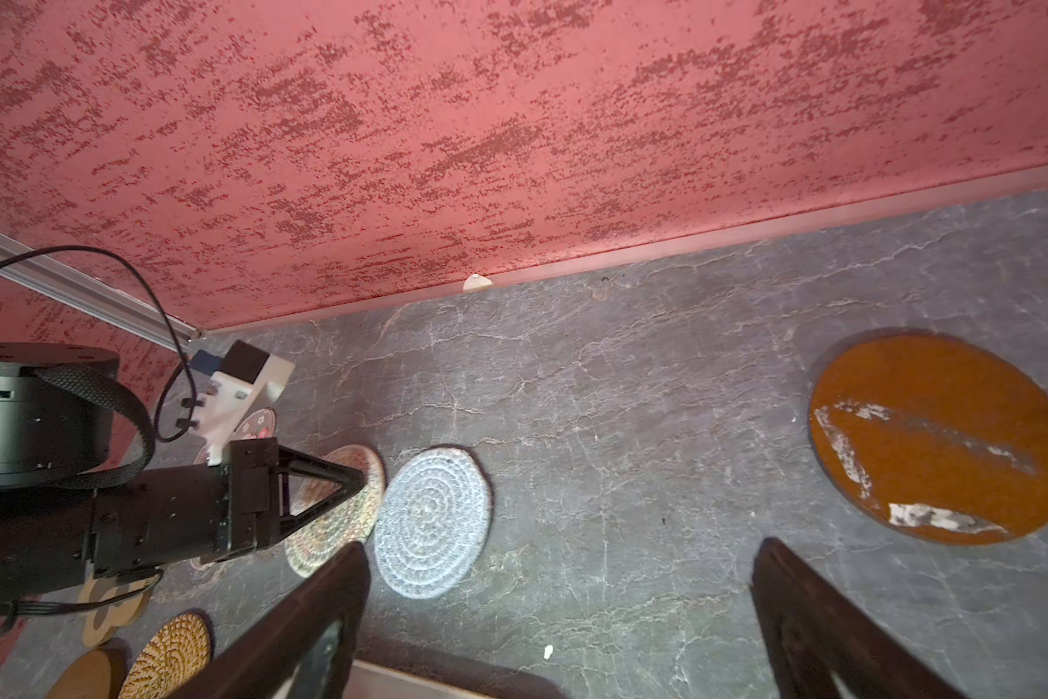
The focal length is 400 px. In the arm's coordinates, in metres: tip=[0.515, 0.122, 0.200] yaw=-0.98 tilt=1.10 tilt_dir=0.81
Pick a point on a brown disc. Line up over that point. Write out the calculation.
Brown disc: pixel (942, 440)
Going straight down, the gripper lands at: (673, 599)
Offset right in the image ≈ 0.155 m
Offset up in the image ≈ 0.063 m
Image right, in the arm's axes = (cos(yaw), sin(yaw)) = (cos(-0.98), sin(-0.98)) = (0.557, -0.830)
Image up, in the arm's axes = (-sin(yaw), cos(yaw)) = (0.830, 0.557)
Move = offset right * image right + offset up * image up = 0.155 * (0.557, -0.830) + 0.063 * (0.830, 0.557) = (0.139, -0.094) m
New position = tip + move = (0.515, 0.122) + (0.139, -0.094) = (0.654, 0.028) m
Length of the move = sqrt(0.139^2 + (-0.094)^2) = 0.168 m
Lined up before moving (within 0.02 m)? 0.168 >= 0.02, so no
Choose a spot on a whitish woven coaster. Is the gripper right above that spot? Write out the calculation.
Whitish woven coaster: pixel (435, 516)
Going straight down, the gripper lands at: (673, 599)
Offset right in the image ≈ -0.176 m
Offset up in the image ≈ 0.058 m
Image right, in the arm's axes = (cos(yaw), sin(yaw)) = (cos(-0.98), sin(-0.98)) = (0.557, -0.830)
Image up, in the arm's axes = (-sin(yaw), cos(yaw)) = (0.830, 0.557)
Move = offset right * image right + offset up * image up = -0.176 * (0.557, -0.830) + 0.058 * (0.830, 0.557) = (-0.050, 0.178) m
New position = tip + move = (0.515, 0.122) + (-0.050, 0.178) = (0.465, 0.300) m
Length of the move = sqrt((-0.050)^2 + 0.178^2) = 0.185 m
Lined up (within 0.02 m)? 0.185 >= 0.02, so no
